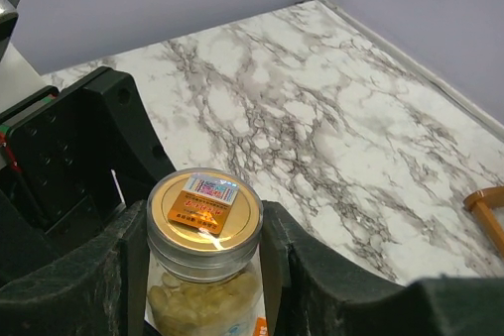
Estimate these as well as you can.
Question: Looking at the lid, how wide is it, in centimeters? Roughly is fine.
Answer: 4

